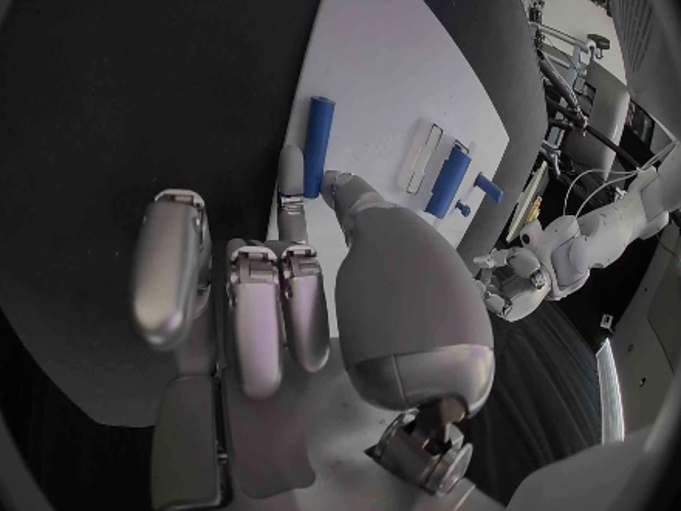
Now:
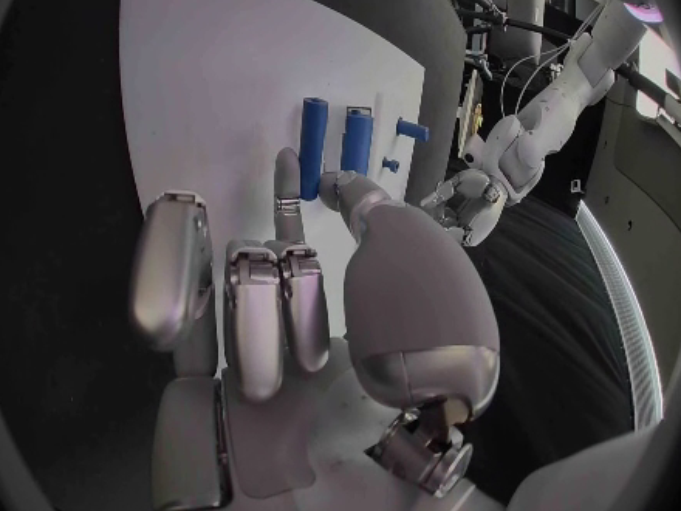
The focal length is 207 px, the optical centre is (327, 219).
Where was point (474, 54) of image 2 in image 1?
[549, 147]
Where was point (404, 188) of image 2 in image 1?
[461, 236]
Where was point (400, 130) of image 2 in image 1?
[477, 183]
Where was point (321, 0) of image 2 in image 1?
[457, 42]
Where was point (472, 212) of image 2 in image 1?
[516, 290]
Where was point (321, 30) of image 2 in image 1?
[452, 65]
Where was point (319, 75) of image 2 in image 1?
[441, 101]
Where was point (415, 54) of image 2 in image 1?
[505, 122]
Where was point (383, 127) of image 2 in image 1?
[467, 172]
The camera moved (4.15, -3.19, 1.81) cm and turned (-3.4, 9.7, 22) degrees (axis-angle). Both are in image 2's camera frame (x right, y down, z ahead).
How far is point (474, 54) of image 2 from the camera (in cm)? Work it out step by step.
Match in image 1: (549, 147)
Lens distortion: too large to triangulate
Depth ≈ 90.5 cm
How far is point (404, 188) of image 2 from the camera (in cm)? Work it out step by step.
Match in image 1: (461, 236)
Lens distortion: too large to triangulate
Depth ≈ 36.8 cm
